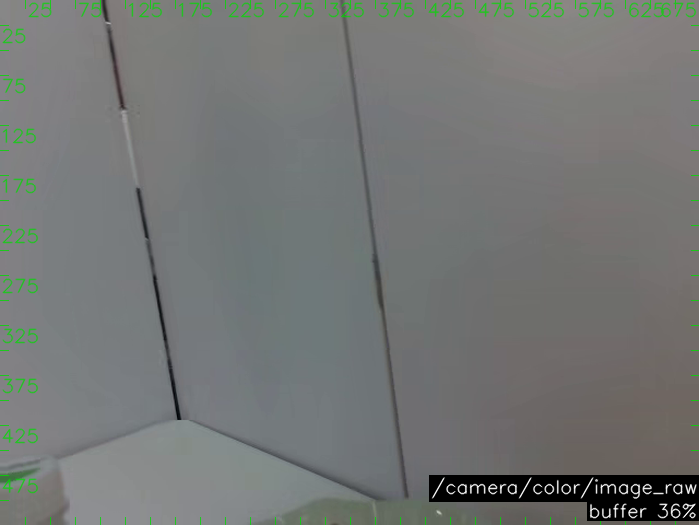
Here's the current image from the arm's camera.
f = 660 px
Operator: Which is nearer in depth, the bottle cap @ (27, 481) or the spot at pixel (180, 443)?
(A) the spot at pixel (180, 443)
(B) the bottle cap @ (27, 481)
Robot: B
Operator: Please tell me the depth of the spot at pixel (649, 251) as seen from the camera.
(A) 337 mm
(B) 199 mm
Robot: A
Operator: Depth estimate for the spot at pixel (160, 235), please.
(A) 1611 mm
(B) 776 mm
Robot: B
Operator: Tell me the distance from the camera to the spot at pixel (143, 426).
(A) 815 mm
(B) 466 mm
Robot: A
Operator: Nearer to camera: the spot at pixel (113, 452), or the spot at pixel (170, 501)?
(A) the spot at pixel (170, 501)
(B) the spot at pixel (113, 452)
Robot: A
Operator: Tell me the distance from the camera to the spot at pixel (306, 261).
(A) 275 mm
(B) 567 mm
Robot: B
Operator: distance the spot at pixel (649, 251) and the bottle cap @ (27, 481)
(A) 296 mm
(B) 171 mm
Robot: A
